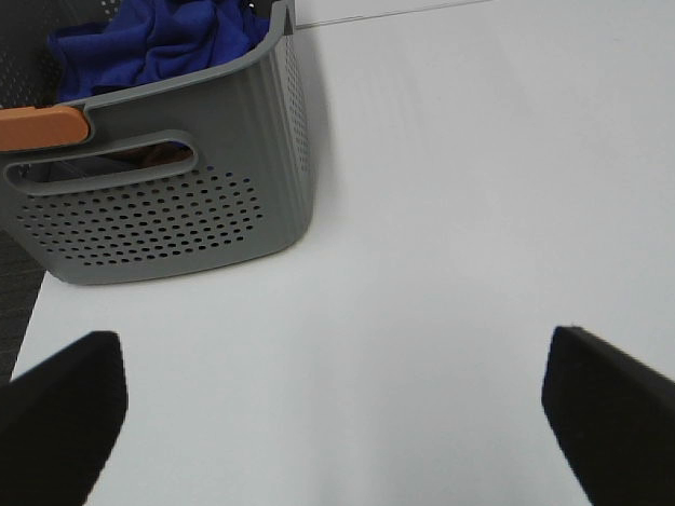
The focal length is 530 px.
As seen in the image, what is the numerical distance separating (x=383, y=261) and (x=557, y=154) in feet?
0.65

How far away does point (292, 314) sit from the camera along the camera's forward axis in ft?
1.38

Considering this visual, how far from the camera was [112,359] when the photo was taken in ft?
0.38

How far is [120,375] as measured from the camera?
0.12 m

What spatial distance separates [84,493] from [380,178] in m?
0.42

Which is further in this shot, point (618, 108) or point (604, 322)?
point (618, 108)

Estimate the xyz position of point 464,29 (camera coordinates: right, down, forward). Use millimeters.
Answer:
(154, -270, 636)

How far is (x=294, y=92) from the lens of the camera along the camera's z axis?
42.7 cm

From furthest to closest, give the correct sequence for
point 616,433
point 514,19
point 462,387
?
point 514,19 → point 462,387 → point 616,433

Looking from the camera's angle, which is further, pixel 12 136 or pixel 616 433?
pixel 12 136

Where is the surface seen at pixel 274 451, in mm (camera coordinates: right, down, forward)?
(-41, 131, 360)

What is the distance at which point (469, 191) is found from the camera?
0.48 meters

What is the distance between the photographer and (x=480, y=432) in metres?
0.35

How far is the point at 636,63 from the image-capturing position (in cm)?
56.2

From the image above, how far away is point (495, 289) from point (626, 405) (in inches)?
12.91

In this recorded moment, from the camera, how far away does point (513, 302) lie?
40.6 centimetres

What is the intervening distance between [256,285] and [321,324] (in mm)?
68

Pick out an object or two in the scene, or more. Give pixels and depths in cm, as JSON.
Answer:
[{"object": "royal-blue towel", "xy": [165, 36], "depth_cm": 50.5}, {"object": "grey perforated basket", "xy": [176, 197], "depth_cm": 37.3}]
